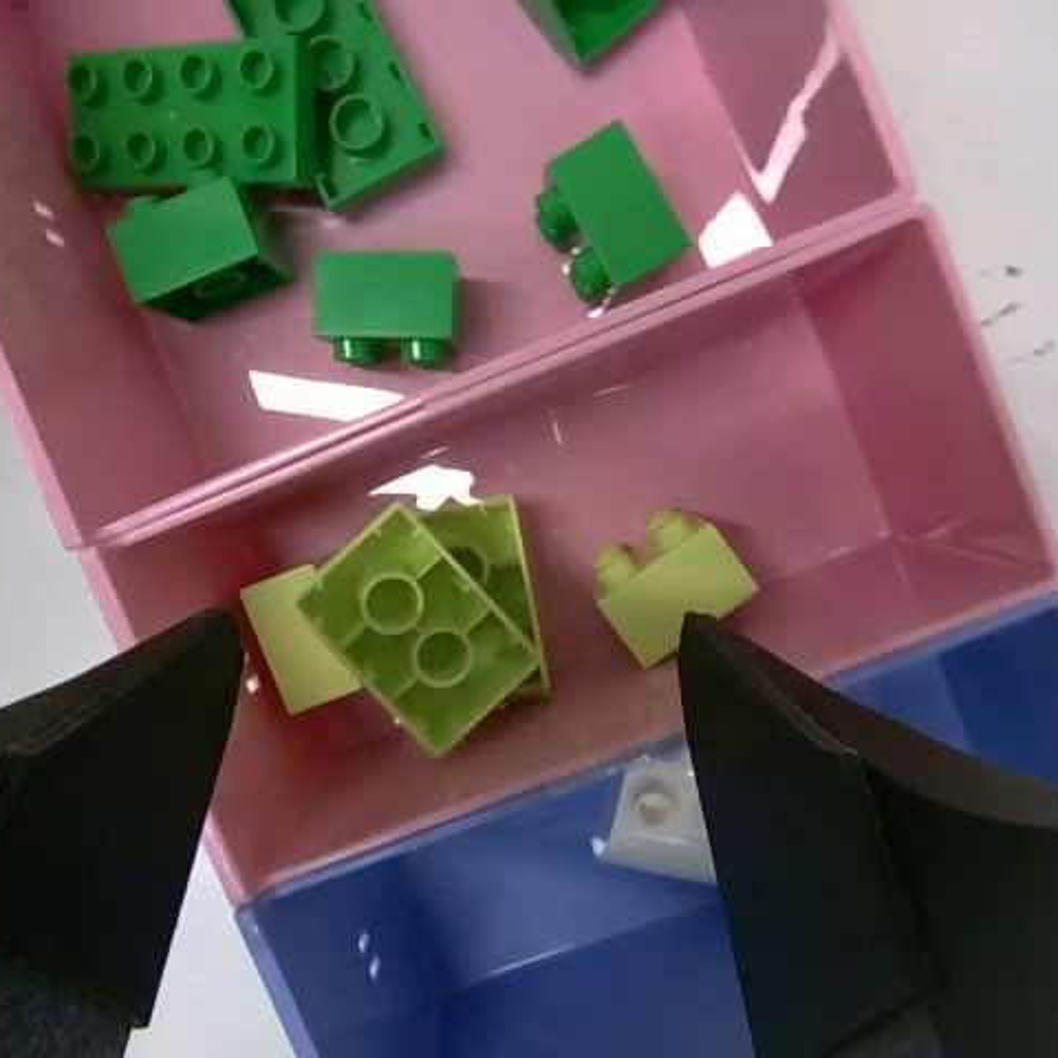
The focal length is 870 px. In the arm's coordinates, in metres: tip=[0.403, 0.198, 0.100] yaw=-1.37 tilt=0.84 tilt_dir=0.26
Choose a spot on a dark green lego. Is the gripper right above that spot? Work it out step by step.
Dark green lego: pixel (164, 115)
Where the gripper would land: (473, 606)
Error right in the picture ≈ -0.077 m
Error up in the picture ≈ 0.114 m
Picture right, in the arm's axes = (cos(yaw), sin(yaw)) = (cos(-1.37), sin(-1.37)) = (0.199, -0.980)
Picture up, in the arm's axes = (-sin(yaw), cos(yaw)) = (0.980, 0.199)
Move = error right × picture right + error up × picture up = -0.077 × (0.199, -0.980) + 0.114 × (0.980, 0.199) = (0.096, 0.098) m
Target = tip + move = (0.403, 0.198) + (0.096, 0.098) = (0.499, 0.296) m
Length of the move = √(0.096² + 0.098²) = 0.137 m
Lined up (within 0.02 m)? 0.137 ≥ 0.02, so no
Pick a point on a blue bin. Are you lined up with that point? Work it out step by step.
Blue bin: pixel (481, 937)
Where the gripper would land: (473, 606)
Error right in the picture ≈ -0.002 m
Error up in the picture ≈ -0.097 m
Picture right, in the arm's axes = (cos(yaw), sin(yaw)) = (cos(-1.37), sin(-1.37)) = (0.199, -0.980)
Picture up, in the arm's axes = (-sin(yaw), cos(yaw)) = (0.980, 0.199)
Move = error right × picture right + error up × picture up = -0.002 × (0.199, -0.980) + (-0.097) × (0.980, 0.199) = (-0.095, -0.017) m
Target = tip + move = (0.403, 0.198) + (-0.095, -0.017) = (0.308, 0.181) m
Length of the move = √((-0.095)² + (-0.017)²) = 0.097 m
Lined up (within 0.02 m)? 0.097 ≥ 0.02, so no
